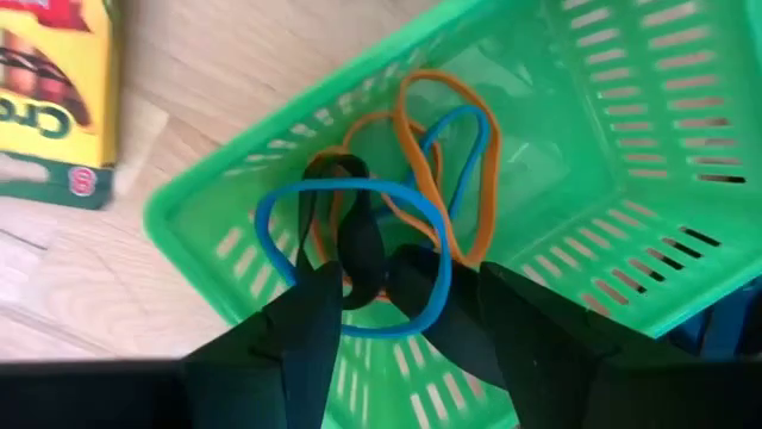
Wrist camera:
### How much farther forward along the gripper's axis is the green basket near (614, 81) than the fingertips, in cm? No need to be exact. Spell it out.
five centimetres

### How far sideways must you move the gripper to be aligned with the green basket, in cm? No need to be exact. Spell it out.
right by seven centimetres

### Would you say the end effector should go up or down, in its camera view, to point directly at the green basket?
up

